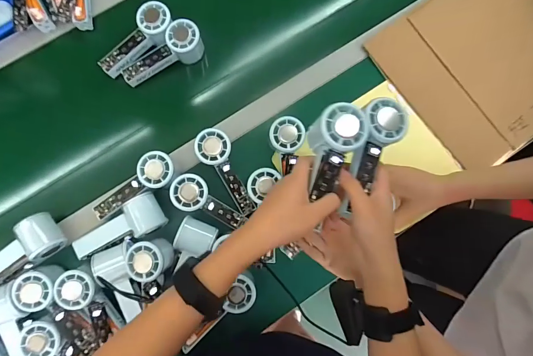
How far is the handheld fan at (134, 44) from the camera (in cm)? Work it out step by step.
Endpoints: (166, 5), (111, 77)
True size ≈ 16.3 cm
Apparent size = √((166 − 111)² + (77 − 5)²) = 91 px
Focal length ≈ 320 px
Distance from the camera = focal length × true size / apparent size = 320 × 16.3 / 91 = 57.3 cm
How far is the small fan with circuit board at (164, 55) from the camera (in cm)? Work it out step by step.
Endpoints: (132, 87), (196, 24)
True size ≈ 16.0 cm
Apparent size = √((196 − 132)² + (87 − 24)²) = 90 px
Distance from the camera = focal length × true size / apparent size = 320 × 16.0 / 90 = 56.9 cm
